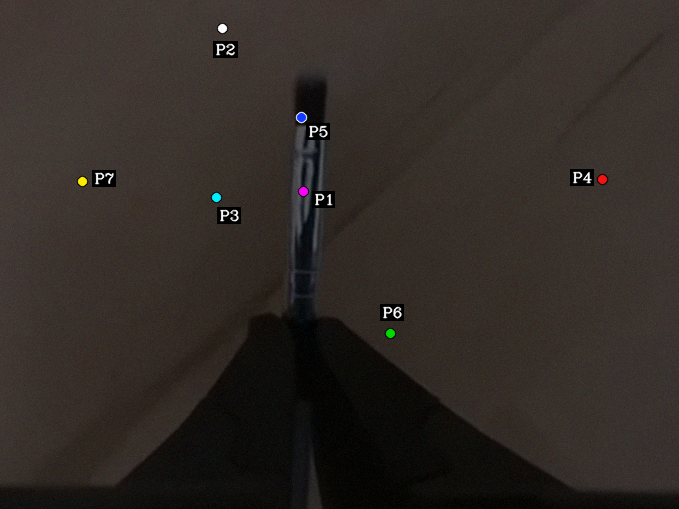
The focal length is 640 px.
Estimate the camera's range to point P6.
Approx. 12.1 cm.

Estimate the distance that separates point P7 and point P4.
Approx. 9.2 cm.

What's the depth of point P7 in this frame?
Approx. 11.1 cm.

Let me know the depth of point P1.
Approx. 10.6 cm.

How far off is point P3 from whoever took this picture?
Approx. 11.4 cm.

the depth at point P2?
Approx. 11.0 cm.

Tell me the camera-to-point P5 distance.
Approx. 11.0 cm.

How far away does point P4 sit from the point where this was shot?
Approx. 12.0 cm.

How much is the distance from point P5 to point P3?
Approx. 2.0 cm.

